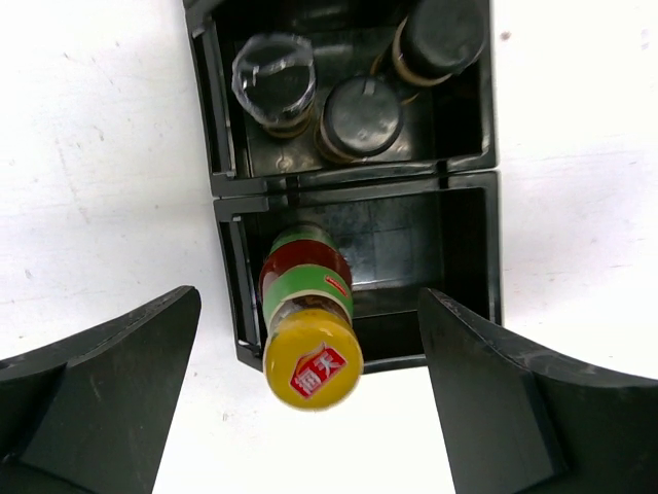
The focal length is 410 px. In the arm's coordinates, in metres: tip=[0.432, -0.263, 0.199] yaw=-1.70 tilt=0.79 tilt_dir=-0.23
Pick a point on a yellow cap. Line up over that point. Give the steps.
Yellow cap: pixel (314, 359)
Spot straight below the gripper: (306, 296)
Offset right in the image ≈ 0.001 m
Offset up in the image ≈ -0.017 m
Image right, in the arm's axes = (cos(yaw), sin(yaw)) = (cos(-1.70), sin(-1.70)) = (-0.129, -0.992)
Image up, in the arm's axes = (-sin(yaw), cos(yaw)) = (0.992, -0.129)
Move = offset right * image right + offset up * image up = 0.001 * (-0.129, -0.992) + (-0.017) * (0.992, -0.129) = (-0.017, 0.001) m
Goal = tip + move = (0.432, -0.263) + (-0.017, 0.001) = (0.415, -0.262) m
Length of the move = sqrt((-0.017)^2 + 0.001^2) = 0.017 m
Lined up before moving (within 0.02 m)? 0.017 < 0.02, so yes
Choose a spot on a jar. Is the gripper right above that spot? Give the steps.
Jar: pixel (439, 38)
Spot straight below the gripper: (306, 296)
Offset right in the image ≈ 0.070 m
Offset up in the image ≈ 0.117 m
Image right, in the arm's axes = (cos(yaw), sin(yaw)) = (cos(-1.70), sin(-1.70)) = (-0.129, -0.992)
Image up, in the arm's axes = (-sin(yaw), cos(yaw)) = (0.992, -0.129)
Move = offset right * image right + offset up * image up = 0.070 * (-0.129, -0.992) + 0.117 * (0.992, -0.129) = (0.107, -0.085) m
Goal = tip + move = (0.432, -0.263) + (0.107, -0.085) = (0.539, -0.348) m
Length of the move = sqrt(0.107^2 + (-0.085)^2) = 0.137 m
Lined up (within 0.02 m)? 0.137 >= 0.02, so no
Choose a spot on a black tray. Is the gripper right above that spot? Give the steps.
Black tray: pixel (407, 236)
Spot straight below the gripper: (306, 296)
Offset right in the image ≈ 0.091 m
Offset up in the image ≈ 0.012 m
Image right, in the arm's axes = (cos(yaw), sin(yaw)) = (cos(-1.70), sin(-1.70)) = (-0.129, -0.992)
Image up, in the arm's axes = (-sin(yaw), cos(yaw)) = (0.992, -0.129)
Move = offset right * image right + offset up * image up = 0.091 * (-0.129, -0.992) + 0.012 * (0.992, -0.129) = (0.000, -0.092) m
Goal = tip + move = (0.432, -0.263) + (0.000, -0.092) = (0.432, -0.355) m
Length of the move = sqrt(0.000^2 + (-0.092)^2) = 0.092 m
Lined up (within 0.02 m)? 0.092 >= 0.02, so no
